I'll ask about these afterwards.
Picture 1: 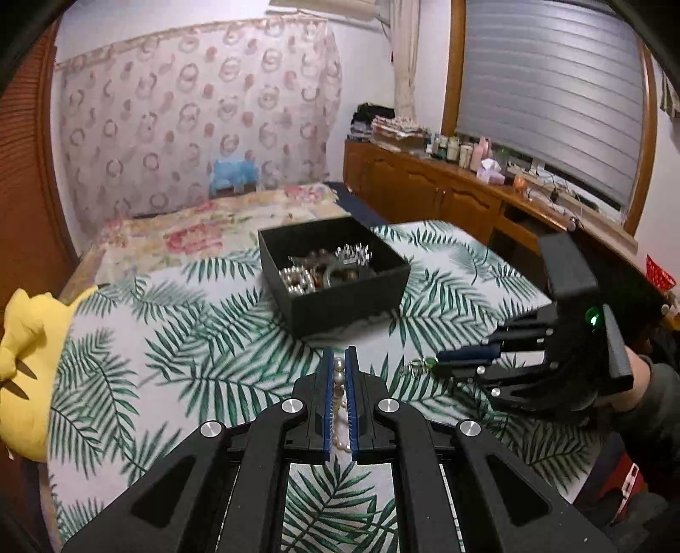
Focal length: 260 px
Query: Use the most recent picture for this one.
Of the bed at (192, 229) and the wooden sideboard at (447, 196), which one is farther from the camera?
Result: the wooden sideboard
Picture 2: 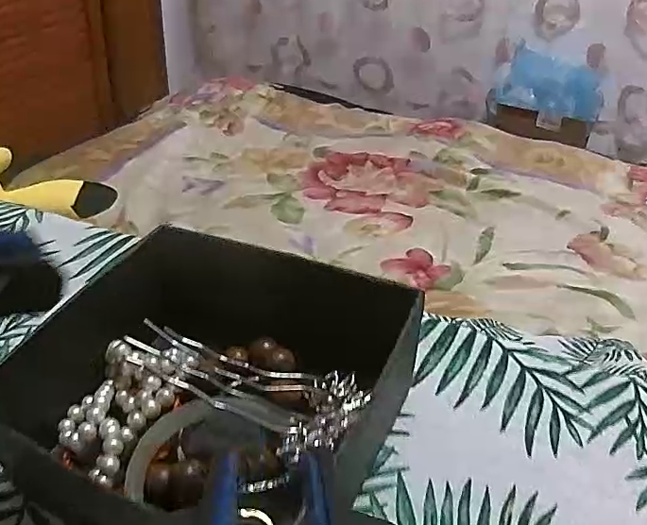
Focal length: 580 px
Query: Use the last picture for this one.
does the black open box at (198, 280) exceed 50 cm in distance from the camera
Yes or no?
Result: no
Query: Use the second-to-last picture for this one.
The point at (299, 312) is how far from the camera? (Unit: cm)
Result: roughly 22.4 cm
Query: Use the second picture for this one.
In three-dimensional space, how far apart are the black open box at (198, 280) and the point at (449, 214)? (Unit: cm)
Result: roughly 80.1 cm
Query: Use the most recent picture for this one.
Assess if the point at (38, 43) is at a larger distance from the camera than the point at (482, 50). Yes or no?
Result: no
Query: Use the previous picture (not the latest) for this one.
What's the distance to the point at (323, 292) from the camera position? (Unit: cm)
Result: roughly 22.0 cm
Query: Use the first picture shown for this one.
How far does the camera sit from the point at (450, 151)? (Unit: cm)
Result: roughly 153.4 cm
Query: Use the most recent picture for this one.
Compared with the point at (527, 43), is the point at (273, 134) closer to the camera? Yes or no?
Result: yes
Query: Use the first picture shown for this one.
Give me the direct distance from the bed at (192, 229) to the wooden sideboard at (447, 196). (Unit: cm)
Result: roughly 134.7 cm
